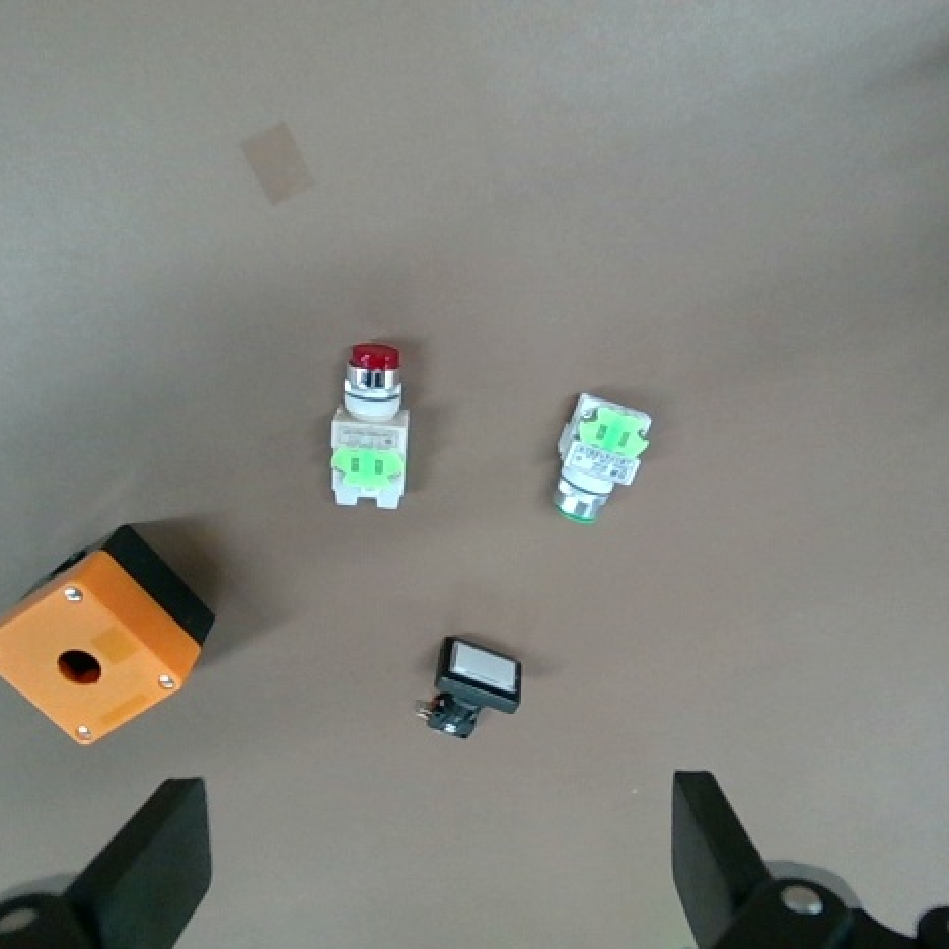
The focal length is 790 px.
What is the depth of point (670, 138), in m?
0.36
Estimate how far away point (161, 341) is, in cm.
39.0
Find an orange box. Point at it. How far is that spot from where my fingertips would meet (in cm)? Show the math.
Where the fingertips would meet: at (445, 792), depth ~ 16.4 cm
Orange box: at (98, 639), depth ~ 38.7 cm
Ahead = object depth - fingertip depth = 38.7 - 16.4 = 22.3 cm
Right of the fingertips ~ -18.6 cm
Down from the fingertips ~ 0.9 cm
Distance = sqrt(ahead**2 + right**2 + down**2) = sqrt(22.3**2 + (-18.6)**2 + 0.9**2) = 29.1 cm
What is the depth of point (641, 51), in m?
0.35
